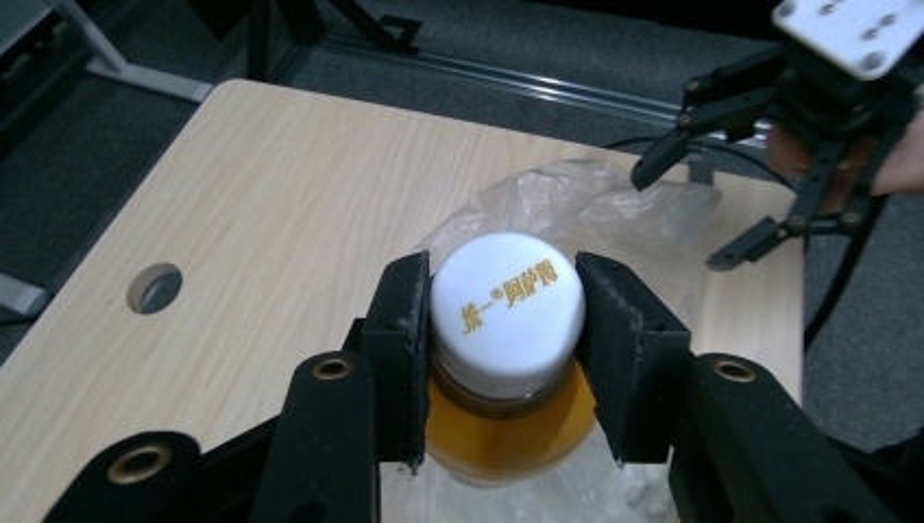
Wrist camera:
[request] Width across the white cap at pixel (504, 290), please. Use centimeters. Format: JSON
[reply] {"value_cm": 2.9}
